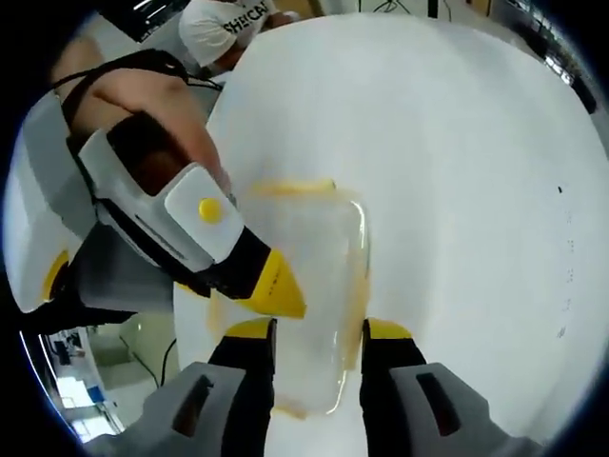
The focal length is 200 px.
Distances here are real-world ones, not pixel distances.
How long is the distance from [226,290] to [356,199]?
15.7 centimetres

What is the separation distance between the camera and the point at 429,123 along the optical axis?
18.7 centimetres

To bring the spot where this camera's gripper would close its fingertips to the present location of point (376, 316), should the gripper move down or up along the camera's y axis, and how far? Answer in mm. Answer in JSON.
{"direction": "down", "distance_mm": 25}

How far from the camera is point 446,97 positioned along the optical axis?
18.4 cm

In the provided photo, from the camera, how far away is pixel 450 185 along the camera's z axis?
17.2 cm

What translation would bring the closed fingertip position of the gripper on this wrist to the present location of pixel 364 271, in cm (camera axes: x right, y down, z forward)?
(3.9, -1.7, 5.6)

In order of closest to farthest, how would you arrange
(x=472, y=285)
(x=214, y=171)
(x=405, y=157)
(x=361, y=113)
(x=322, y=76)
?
1. (x=214, y=171)
2. (x=472, y=285)
3. (x=405, y=157)
4. (x=361, y=113)
5. (x=322, y=76)

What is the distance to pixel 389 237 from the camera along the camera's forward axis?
0.600 feet

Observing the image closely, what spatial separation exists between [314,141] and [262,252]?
0.186 m

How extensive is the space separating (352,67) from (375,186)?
215 mm

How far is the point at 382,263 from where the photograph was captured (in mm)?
181

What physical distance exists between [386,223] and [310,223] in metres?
0.077

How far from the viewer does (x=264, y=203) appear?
229 millimetres

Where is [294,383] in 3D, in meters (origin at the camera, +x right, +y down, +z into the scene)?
(-0.019, 0.172, 0.182)

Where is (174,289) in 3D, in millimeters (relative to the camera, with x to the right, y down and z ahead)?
(-218, 93, 258)

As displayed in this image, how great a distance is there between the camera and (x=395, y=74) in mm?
212

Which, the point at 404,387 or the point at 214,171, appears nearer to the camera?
the point at 404,387

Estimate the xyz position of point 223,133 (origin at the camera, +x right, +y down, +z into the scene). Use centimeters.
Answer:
(-14.5, -16.0, 28.0)

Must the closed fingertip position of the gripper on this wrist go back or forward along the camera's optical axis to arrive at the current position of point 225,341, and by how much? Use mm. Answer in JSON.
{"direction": "back", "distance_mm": 52}

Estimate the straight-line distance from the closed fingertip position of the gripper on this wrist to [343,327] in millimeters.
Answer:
68

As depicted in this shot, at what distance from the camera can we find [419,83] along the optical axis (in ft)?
0.653

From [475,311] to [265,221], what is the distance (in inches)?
9.90

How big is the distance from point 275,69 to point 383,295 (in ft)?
1.325

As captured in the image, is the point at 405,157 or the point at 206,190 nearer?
the point at 206,190

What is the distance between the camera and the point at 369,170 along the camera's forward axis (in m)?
0.199

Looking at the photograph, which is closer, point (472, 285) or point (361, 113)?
point (472, 285)

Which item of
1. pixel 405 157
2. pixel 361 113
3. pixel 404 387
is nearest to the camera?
pixel 404 387
